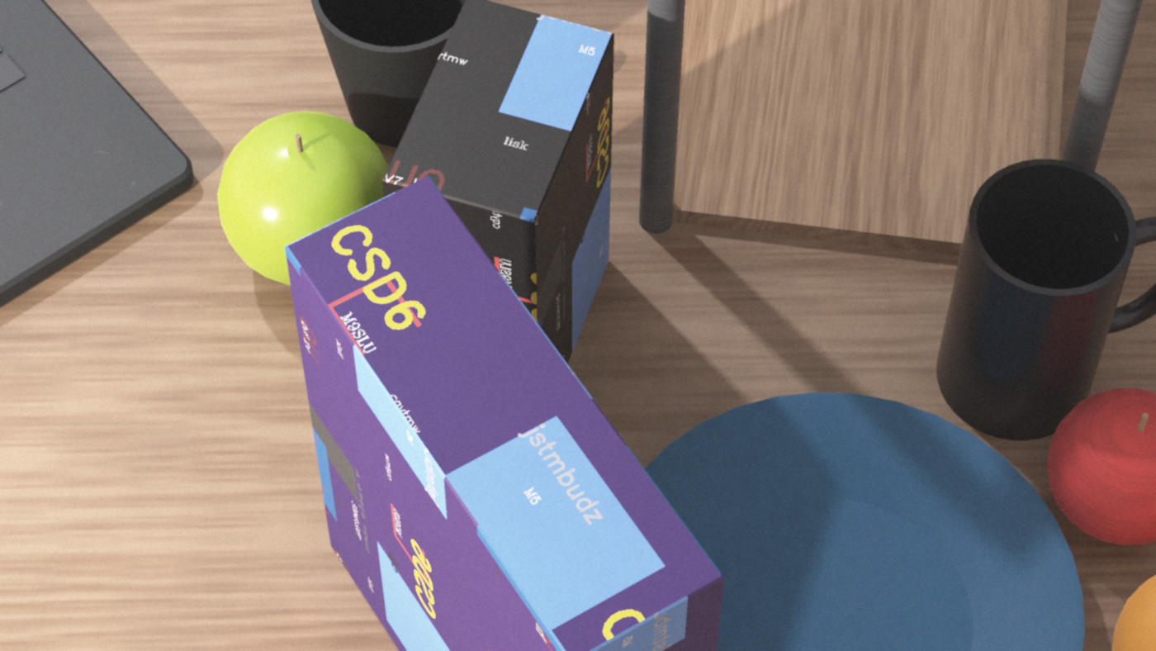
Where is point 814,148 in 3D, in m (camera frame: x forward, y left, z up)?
(1.184, -0.105, 0.079)

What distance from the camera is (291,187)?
1101 millimetres

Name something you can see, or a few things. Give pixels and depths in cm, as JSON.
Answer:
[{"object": "cup", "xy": [385, 71], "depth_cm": 113.5}]

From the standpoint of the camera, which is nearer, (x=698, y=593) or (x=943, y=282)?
(x=698, y=593)

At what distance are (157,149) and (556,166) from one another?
0.255 m

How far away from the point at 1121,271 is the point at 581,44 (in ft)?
0.740

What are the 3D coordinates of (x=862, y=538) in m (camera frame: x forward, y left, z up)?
(1.083, -0.115, -0.086)

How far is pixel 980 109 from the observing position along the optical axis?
1.196 m

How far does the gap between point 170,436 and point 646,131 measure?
23.5 cm

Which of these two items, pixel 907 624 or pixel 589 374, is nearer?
pixel 907 624

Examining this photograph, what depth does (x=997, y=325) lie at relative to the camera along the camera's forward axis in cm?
105.2

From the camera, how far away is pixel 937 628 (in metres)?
1.061

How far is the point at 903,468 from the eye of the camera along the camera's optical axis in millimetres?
1093

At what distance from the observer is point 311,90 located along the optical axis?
47.73 inches

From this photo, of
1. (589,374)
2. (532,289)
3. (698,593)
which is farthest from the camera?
(589,374)

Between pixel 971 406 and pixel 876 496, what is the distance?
5.7 cm

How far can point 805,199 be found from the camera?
1168 millimetres

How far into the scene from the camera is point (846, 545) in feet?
3.547
